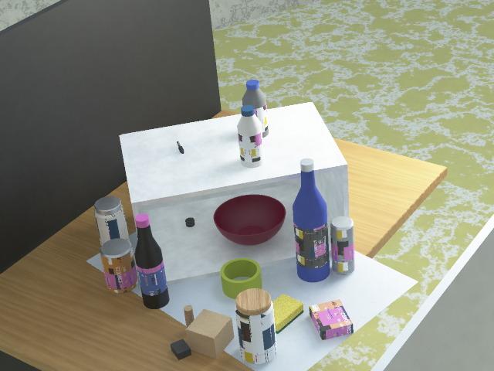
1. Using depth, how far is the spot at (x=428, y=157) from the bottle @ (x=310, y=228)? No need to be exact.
8 ft
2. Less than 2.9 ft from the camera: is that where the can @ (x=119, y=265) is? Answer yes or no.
no
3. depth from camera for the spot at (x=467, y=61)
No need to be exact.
17 ft
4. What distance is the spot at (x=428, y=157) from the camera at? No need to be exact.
14 ft
